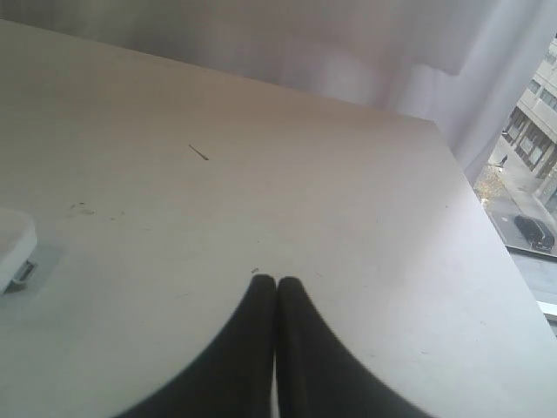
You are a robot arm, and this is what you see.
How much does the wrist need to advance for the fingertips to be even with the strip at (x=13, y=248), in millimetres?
152
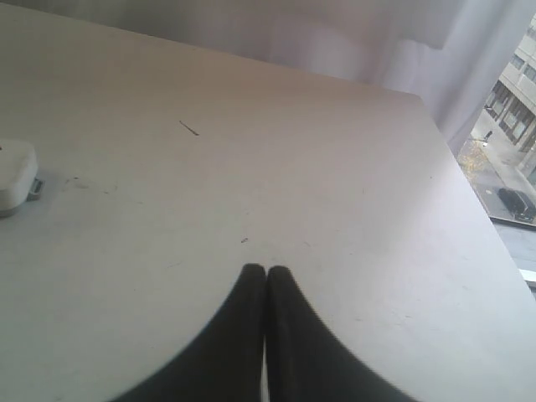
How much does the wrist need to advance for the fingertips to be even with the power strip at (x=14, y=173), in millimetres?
196
